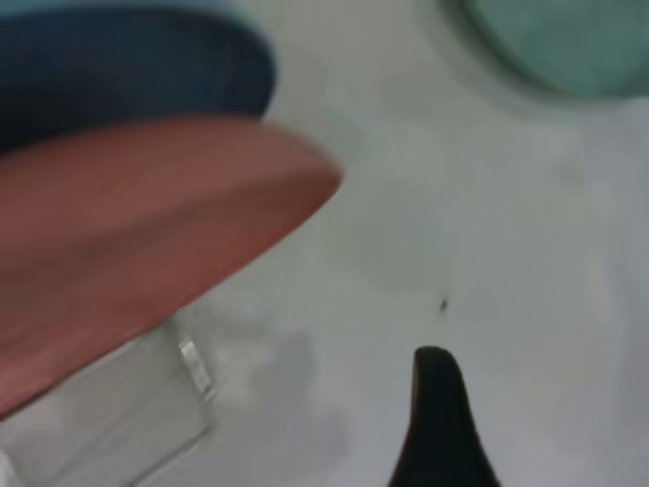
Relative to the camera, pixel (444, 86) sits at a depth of 14.5 inches.
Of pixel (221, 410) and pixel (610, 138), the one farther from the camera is pixel (610, 138).
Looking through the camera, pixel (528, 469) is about 13.8 inches away.
